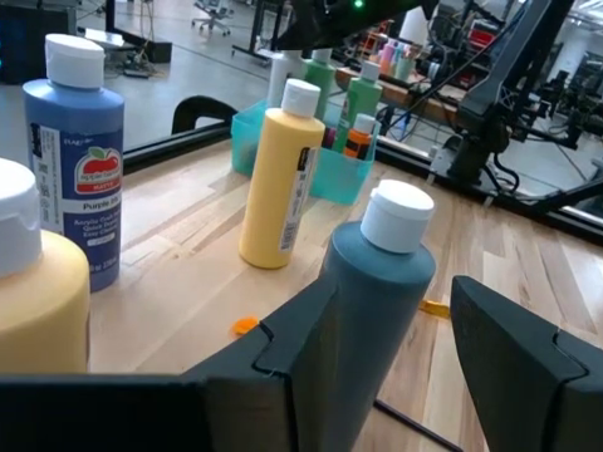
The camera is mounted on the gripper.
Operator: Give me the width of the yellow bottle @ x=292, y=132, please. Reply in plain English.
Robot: Best guess: 0.05 metres.
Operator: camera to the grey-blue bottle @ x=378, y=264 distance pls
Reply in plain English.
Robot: I'd estimate 0.17 metres.
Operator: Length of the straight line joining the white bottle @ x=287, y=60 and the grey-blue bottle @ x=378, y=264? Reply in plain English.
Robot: Around 0.49 metres.
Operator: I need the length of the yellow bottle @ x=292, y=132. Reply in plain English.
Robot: Roughly 0.17 metres.
